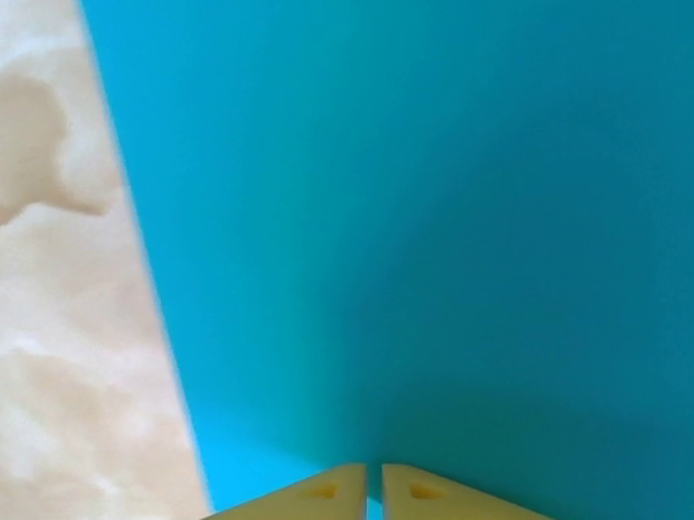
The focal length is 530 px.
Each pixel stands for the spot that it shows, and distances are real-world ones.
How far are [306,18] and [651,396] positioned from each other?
0.07 metres

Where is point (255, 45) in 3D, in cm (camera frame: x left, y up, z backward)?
(1.4, 3.2, -8.2)

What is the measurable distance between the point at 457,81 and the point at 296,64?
0.079ft

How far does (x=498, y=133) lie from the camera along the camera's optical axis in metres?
0.07

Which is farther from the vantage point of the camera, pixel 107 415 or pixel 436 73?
pixel 107 415

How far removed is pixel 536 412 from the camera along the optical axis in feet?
0.27

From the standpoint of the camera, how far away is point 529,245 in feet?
0.25

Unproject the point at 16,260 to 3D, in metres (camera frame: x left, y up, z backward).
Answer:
(0.069, 0.000, -0.113)

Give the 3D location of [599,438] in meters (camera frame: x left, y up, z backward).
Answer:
(-0.040, -0.028, -0.080)

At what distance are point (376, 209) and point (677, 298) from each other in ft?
0.15

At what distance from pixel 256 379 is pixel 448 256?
0.145ft

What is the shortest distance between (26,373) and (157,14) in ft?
0.28

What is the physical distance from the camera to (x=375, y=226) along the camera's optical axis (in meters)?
0.08

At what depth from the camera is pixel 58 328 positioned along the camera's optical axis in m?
0.12

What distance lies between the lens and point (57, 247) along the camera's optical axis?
0.11 metres

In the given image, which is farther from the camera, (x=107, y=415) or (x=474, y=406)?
(x=107, y=415)

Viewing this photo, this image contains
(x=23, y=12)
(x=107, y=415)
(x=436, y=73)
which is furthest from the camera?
(x=107, y=415)

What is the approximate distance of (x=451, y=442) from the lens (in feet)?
0.29

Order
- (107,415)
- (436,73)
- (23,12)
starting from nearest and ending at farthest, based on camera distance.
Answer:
(436,73)
(23,12)
(107,415)

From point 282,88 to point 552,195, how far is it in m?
0.04

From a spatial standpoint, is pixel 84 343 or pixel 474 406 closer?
pixel 474 406

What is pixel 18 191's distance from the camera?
0.354 ft

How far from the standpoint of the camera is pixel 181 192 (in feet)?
0.31
